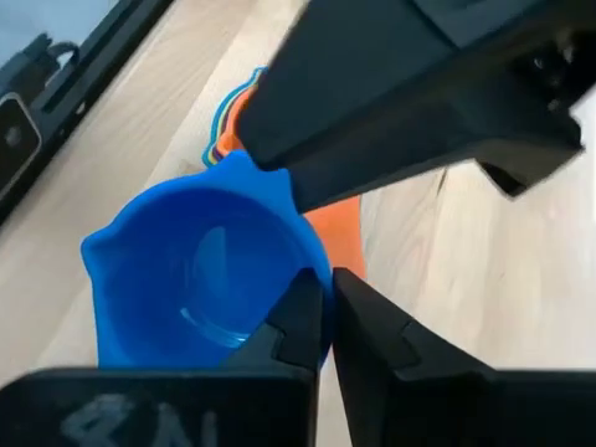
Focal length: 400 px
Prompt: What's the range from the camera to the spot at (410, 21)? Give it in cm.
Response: 6.2 cm, roughly.

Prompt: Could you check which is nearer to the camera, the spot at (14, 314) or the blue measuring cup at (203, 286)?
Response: The blue measuring cup at (203, 286) is nearer the lens.

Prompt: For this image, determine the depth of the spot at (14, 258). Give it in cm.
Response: That's 19.5 cm.

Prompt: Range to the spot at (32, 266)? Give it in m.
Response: Around 0.196 m.

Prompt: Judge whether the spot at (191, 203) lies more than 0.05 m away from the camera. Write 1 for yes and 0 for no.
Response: 1

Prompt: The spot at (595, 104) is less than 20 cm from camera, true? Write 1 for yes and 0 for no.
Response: 0

